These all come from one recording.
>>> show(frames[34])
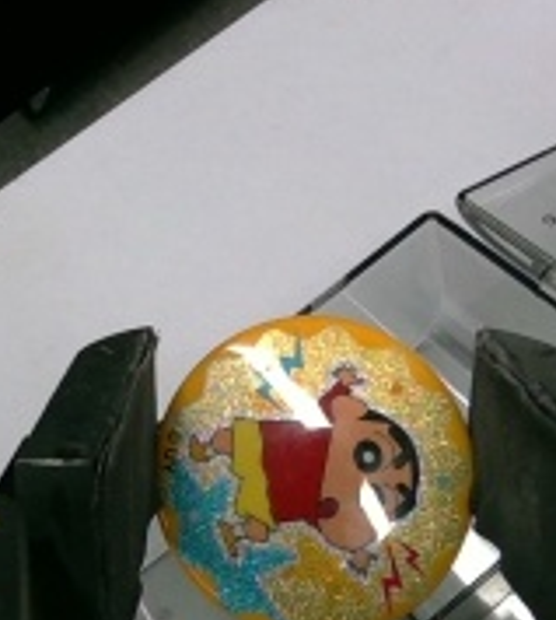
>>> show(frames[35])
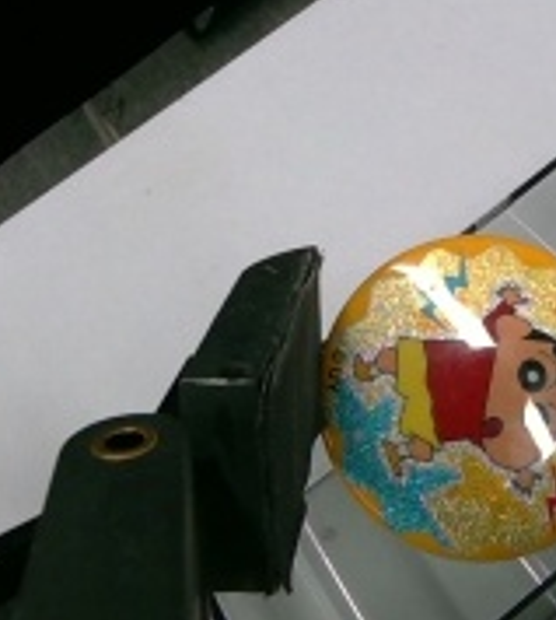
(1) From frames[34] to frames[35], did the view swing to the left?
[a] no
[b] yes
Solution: b
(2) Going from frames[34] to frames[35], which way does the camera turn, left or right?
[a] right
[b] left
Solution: b
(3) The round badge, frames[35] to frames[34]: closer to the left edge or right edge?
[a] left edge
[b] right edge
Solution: a
